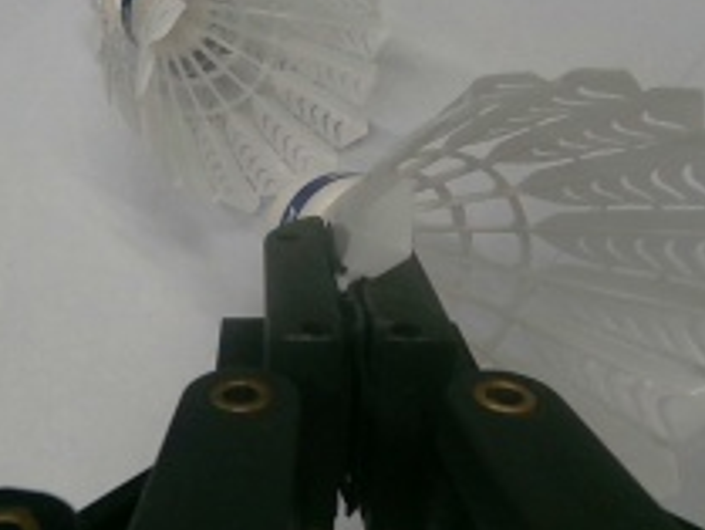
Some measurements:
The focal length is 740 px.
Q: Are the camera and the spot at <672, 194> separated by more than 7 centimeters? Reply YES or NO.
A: YES
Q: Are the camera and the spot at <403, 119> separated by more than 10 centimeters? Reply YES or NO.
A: YES
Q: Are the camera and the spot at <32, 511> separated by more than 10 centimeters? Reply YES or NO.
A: NO
